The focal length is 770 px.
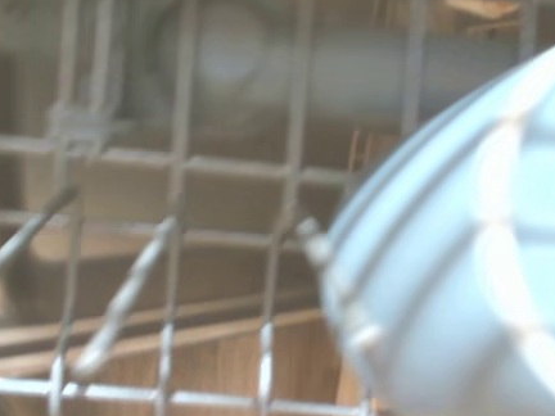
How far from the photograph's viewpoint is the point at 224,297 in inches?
20.40

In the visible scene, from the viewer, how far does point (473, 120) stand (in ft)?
0.451

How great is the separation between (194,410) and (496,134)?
2.729 ft

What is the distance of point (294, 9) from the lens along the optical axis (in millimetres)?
224

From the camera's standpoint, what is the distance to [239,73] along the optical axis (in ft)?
0.724

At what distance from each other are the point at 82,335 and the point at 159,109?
0.261 meters

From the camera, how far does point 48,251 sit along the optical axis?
436mm

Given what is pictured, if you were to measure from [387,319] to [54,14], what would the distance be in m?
0.155

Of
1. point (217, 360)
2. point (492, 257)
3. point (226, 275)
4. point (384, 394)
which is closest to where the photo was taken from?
point (492, 257)

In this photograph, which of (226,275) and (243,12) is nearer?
(243,12)

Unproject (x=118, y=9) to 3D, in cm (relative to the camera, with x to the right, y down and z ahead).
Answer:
(-4.5, -5.6, 21.7)

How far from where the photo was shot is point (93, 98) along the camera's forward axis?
0.698 ft

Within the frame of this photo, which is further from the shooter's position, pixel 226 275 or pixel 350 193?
pixel 226 275

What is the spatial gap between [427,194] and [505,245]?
24mm

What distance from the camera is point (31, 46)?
251 millimetres

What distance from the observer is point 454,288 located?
13.4 centimetres

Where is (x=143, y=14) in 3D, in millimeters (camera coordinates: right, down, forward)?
(-39, -56, 223)
